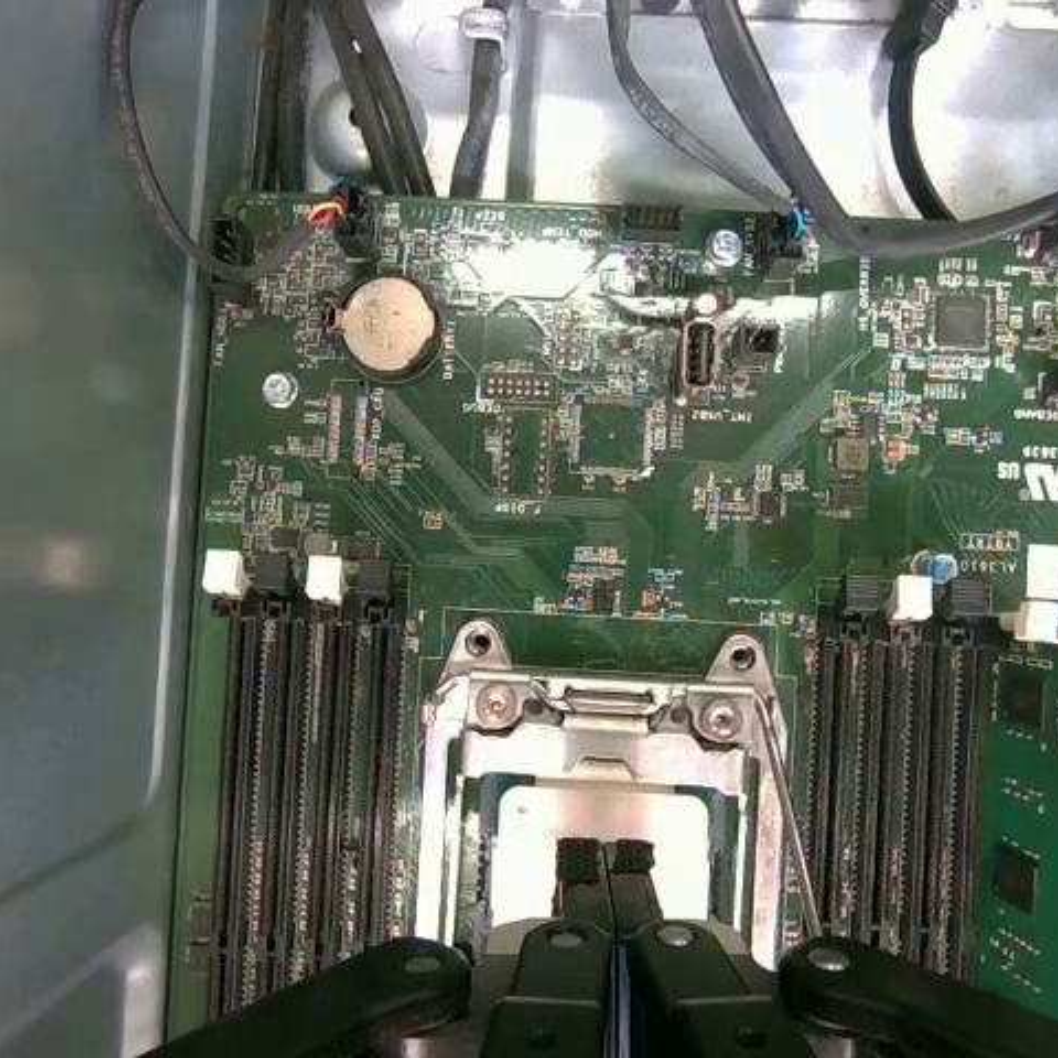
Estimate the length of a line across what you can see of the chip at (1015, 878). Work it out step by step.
True size ≈ 1.1 cm
Endpoints: (1015, 849), (1015, 907)
Size in the image = 907 - 849 = 58 px
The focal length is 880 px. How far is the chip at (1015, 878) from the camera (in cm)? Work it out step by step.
Depth = focal length · true size / size in the image = 880 · 1.1 / 58 = 16.7 cm
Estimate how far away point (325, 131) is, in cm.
20.7
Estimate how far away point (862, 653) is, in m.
0.18
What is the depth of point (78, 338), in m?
0.15
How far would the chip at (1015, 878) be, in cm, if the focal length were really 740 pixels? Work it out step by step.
Depth = focal length · true size / size in the image = 740 · 1.1 / 58 = 14.0 cm
